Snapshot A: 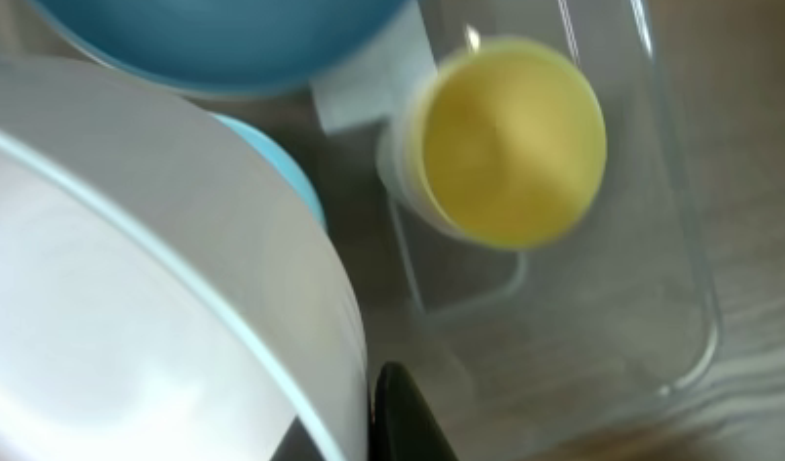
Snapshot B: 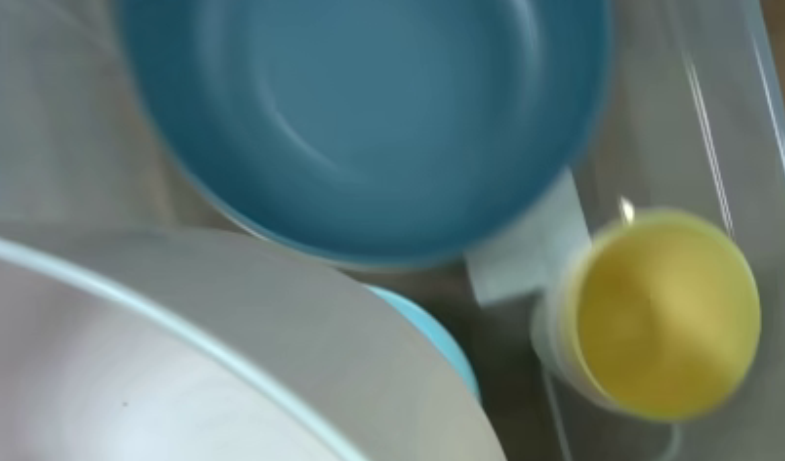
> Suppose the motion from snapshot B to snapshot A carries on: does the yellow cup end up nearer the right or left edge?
left
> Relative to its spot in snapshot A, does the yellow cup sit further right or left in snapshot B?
right
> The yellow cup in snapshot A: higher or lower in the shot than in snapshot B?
higher
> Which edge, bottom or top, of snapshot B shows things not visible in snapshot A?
top
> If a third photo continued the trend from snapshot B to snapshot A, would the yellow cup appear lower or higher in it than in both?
higher
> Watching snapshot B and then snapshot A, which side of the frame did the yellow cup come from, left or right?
right
